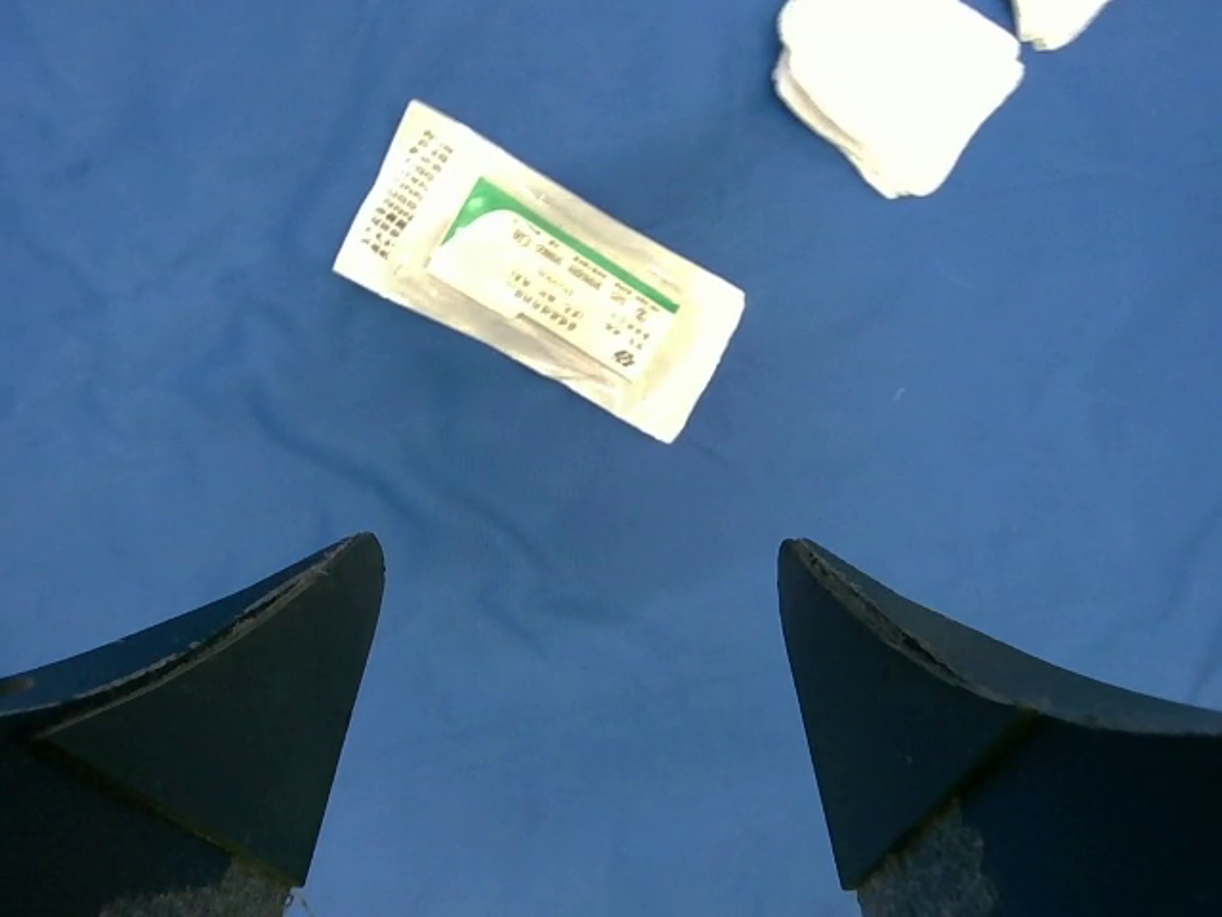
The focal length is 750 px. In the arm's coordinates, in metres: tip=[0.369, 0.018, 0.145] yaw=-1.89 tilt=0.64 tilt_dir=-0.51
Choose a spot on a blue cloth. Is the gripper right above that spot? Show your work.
Blue cloth: pixel (965, 390)
Spot straight below the gripper: (548, 423)
Gap right in the image ≈ 0.162 m
Gap up in the image ≈ 0.009 m
Image right, in the arm's axes = (cos(yaw), sin(yaw)) = (cos(-1.89), sin(-1.89)) = (-0.314, -0.949)
Image up, in the arm's axes = (-sin(yaw), cos(yaw)) = (0.949, -0.314)
Move = gap right * image right + gap up * image up = 0.162 * (-0.314, -0.949) + 0.009 * (0.949, -0.314) = (-0.042, -0.157) m
New position = tip + move = (0.369, 0.018) + (-0.042, -0.157) = (0.327, -0.139) m
Length of the move = sqrt((-0.042)^2 + (-0.157)^2) = 0.163 m
Lined up (within 0.02 m)? 0.163 >= 0.02, so no
